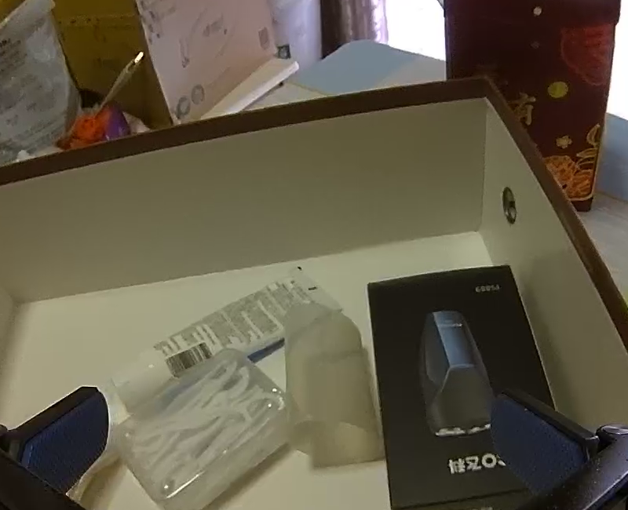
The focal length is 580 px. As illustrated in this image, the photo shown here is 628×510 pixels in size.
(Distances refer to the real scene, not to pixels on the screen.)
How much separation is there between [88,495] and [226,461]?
8.3cm

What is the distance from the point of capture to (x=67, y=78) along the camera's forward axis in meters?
1.02

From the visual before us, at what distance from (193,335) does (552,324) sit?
0.19 meters

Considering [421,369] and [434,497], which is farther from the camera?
[421,369]

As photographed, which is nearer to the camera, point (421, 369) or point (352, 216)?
point (421, 369)

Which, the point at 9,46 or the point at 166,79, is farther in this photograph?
the point at 166,79

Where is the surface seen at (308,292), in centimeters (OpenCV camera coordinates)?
(-0.4, 2.3, 36.5)

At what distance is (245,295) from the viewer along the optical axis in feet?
1.22

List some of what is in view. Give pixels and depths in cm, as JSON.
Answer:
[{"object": "floss case", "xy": [200, 428], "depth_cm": 28.5}]

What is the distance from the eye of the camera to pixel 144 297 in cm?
38.3

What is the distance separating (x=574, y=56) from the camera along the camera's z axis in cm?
29.1

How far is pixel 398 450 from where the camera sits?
0.24 m

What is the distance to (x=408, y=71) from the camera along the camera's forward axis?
21.58 inches

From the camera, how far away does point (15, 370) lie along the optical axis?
353 millimetres

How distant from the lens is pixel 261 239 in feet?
1.22

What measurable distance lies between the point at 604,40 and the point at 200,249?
277 mm

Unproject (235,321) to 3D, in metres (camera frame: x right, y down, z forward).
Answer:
(-0.046, 0.039, 0.341)

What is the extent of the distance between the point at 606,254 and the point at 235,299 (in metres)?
0.25
